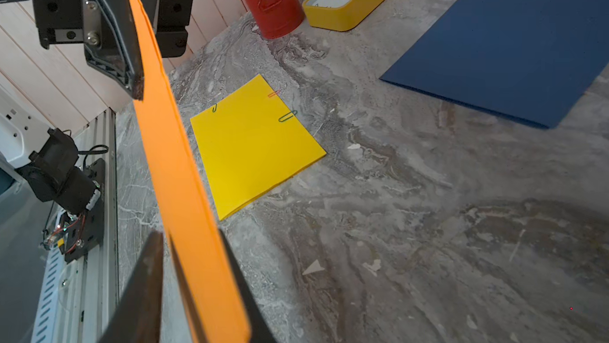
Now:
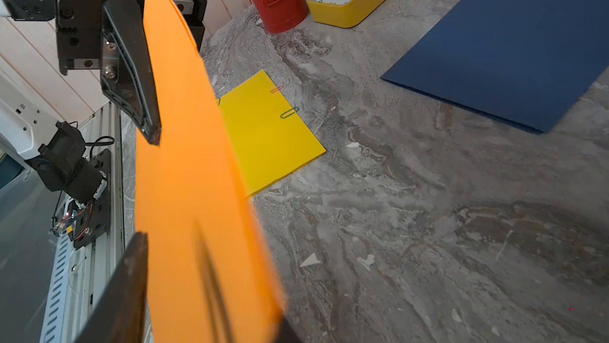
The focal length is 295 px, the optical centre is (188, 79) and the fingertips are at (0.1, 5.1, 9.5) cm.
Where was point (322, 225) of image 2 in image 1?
[324, 229]
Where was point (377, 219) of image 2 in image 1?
[382, 222]
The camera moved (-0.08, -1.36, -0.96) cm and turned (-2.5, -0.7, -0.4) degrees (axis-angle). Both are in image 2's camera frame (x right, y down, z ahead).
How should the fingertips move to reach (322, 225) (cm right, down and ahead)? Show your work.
Match in image 1: (324, 229)
Lens distortion: small, but non-square pixels can throw off triangulation
Estimated depth ≈ 30.6 cm
Right of the camera ≈ 14.0 cm
Down from the camera ≈ 14.1 cm
From the fingertips = (right, down, depth) - fingertips = (14.0, 14.1, 30.6) - (0.1, 5.1, 9.5) = (13.9, 9.0, 21.1) cm
If I closed now, would that point be between the fingertips? no
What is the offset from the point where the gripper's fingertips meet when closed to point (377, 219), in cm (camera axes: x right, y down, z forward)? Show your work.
Match in image 1: (382, 222)
Lens distortion: small
Corrected for the turn = (382, 222) rotated by (2.5, 0.7, 0.4) degrees = (382, 209)
Parallax in y = 209 - 219 = -10 px
Pixels from centre = 209 - 79 = 130 px
Depth = (focal length × move down - pixels from centre × move ahead) / parallax = (295 × (-1.36) - 130 × (-0.96)) / (-10) = (-401.2 - (-124.8)) / (-10) = -276.4 / (-10) = 27.6 cm
Right of the camera ≈ 17.9 cm
Down from the camera ≈ 12.3 cm
From the fingertips = (right, down, depth) - fingertips = (17.9, 12.3, 27.6) - (0.1, 5.1, 9.5) = (17.8, 7.2, 18.1) cm
If I closed now, would that point be between the fingertips? no
